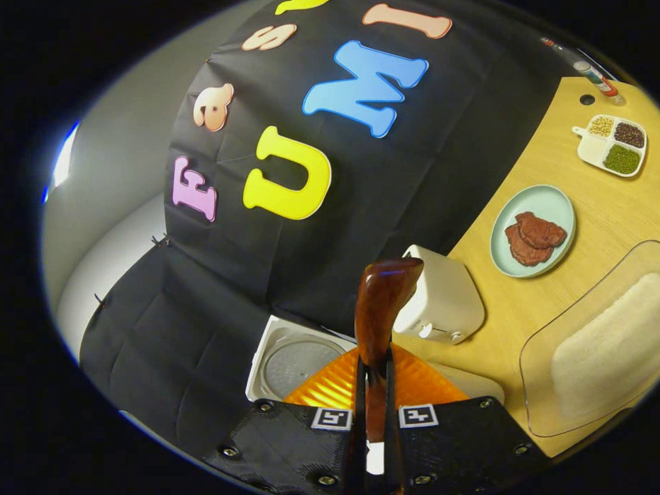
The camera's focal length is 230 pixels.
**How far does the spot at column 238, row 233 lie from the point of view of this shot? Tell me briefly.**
Maybe 0.920 meters.

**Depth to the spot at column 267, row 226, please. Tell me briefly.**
Roughly 0.859 meters.

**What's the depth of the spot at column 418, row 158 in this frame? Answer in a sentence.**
I'd say 0.578 meters.

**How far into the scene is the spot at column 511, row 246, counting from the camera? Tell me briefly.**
Close to 0.349 meters.

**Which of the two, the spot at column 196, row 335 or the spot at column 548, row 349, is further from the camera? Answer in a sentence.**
The spot at column 196, row 335 sits farther back.

